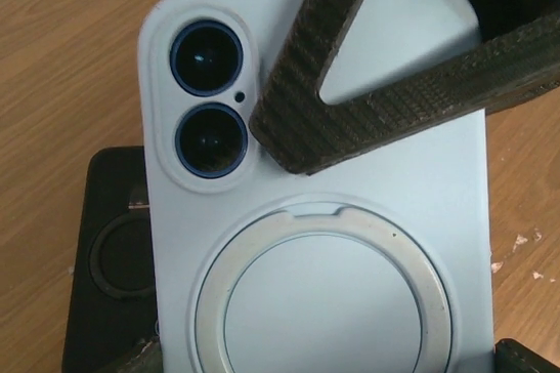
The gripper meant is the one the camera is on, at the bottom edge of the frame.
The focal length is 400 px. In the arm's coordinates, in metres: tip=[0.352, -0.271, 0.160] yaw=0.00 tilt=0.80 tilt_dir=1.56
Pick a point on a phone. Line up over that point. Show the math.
Phone: at (324, 298)
Where the gripper would land: (329, 367)
Gap right in the image ≈ -0.001 m
Gap up in the image ≈ 0.014 m
Image right, in the arm's axes = (cos(yaw), sin(yaw)) = (cos(0.00), sin(0.00)) = (1.000, 0.000)
Image up, in the arm's axes = (-sin(yaw), cos(yaw)) = (0.000, 1.000)
Move = gap right × image right + gap up × image up = -0.001 × (1.000, 0.000) + 0.014 × (0.000, 1.000) = (-0.001, 0.014) m
Target = tip + move = (0.352, -0.271) + (-0.001, 0.014) = (0.351, -0.257) m
Length of the move = √((-0.001)² + 0.014²) = 0.014 m
Already lined up (within 0.02 m)? 0.014 < 0.02, so yes
